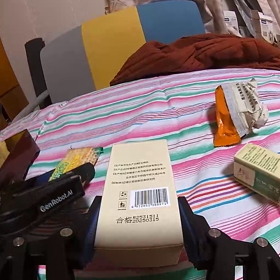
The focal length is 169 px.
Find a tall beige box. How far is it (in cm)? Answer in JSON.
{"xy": [138, 191], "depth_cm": 10.8}
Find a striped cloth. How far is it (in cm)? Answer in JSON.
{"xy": [194, 89], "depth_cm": 34.2}
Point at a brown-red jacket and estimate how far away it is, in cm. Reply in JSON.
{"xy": [205, 53], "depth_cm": 40.9}
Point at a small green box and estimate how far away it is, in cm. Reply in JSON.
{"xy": [269, 174], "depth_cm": 10.8}
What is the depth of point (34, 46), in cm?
92.5
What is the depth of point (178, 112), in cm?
28.7
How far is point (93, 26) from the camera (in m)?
0.801
